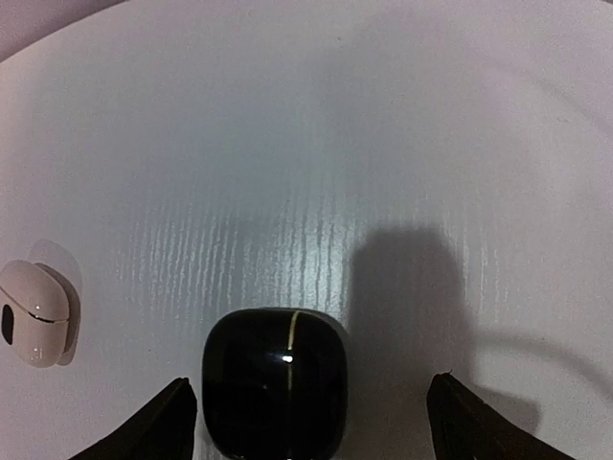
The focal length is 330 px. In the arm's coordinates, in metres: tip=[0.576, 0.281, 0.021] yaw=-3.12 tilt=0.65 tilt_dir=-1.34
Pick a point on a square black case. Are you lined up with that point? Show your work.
Square black case: at (274, 379)
Going straight down, the gripper lands at: (311, 397)
Error right in the picture ≈ -0.008 m
Error up in the picture ≈ 0.010 m
Picture right, in the arm's axes = (cos(yaw), sin(yaw)) = (cos(-3.12), sin(-3.12)) = (-1.000, -0.022)
Picture up, in the arm's axes = (-sin(yaw), cos(yaw)) = (0.022, -1.000)
Move = error right × picture right + error up × picture up = -0.008 × (-1.000, -0.022) + 0.010 × (0.022, -1.000) = (0.008, -0.010) m
New position = tip + move = (0.576, 0.281) + (0.008, -0.010) = (0.584, 0.271) m
Length of the move = √(0.008² + (-0.010)²) = 0.013 m
Lined up (within 0.02 m)? 0.013 < 0.02, so yes
